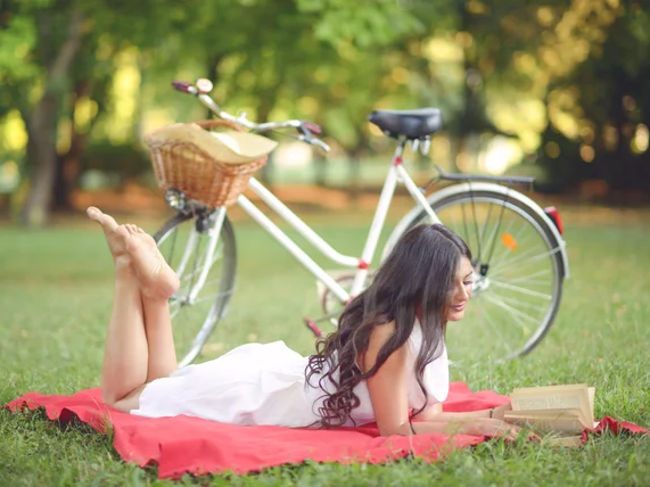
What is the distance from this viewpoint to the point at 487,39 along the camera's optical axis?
794 inches

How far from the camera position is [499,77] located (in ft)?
73.1

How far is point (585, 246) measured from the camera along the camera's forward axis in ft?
40.9

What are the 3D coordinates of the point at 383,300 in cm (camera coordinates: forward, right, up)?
(362, 22, -21)

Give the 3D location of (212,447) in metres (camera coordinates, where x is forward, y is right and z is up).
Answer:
(3.38, -0.39, -0.71)

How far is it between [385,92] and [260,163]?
18924 millimetres

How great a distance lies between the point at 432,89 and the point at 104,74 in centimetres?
924

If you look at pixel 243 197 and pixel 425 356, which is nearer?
pixel 425 356

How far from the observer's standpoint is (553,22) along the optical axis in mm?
19580

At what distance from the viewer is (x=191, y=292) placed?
16.7ft

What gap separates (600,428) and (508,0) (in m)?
15.8

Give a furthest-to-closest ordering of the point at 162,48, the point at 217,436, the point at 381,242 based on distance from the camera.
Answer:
the point at 162,48, the point at 381,242, the point at 217,436

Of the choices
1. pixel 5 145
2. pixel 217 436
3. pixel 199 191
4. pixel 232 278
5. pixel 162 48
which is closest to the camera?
pixel 217 436

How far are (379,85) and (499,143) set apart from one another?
700 inches

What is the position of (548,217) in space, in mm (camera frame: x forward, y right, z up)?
(5211, 1190, 137)

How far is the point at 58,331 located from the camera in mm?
6821

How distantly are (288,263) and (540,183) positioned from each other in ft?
40.3

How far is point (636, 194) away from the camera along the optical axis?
68.9ft

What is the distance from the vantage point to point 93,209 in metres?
4.13

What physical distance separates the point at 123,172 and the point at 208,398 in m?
22.0

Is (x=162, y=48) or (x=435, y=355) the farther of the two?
(x=162, y=48)

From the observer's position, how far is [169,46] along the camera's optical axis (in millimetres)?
18957

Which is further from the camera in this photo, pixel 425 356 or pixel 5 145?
pixel 5 145
